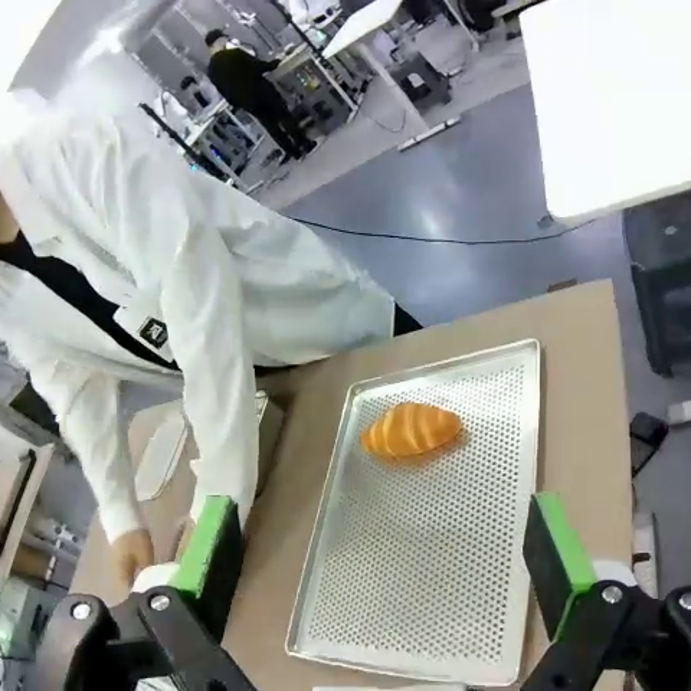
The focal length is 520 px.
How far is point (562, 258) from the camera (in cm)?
197.8
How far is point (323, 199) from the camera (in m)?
3.669
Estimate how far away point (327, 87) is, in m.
4.202
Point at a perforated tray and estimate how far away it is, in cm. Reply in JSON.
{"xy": [415, 583], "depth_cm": 54.1}
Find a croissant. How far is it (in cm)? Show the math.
Position in the image: (408, 431)
Opposite edges: (411, 403), (411, 455)
Size in pixels = 455 − 403 = 52 px
True size ≈ 6.4 cm
Distance = focal length × true size / size in pixels = 520 × 6.4 / 52 = 64.0 cm
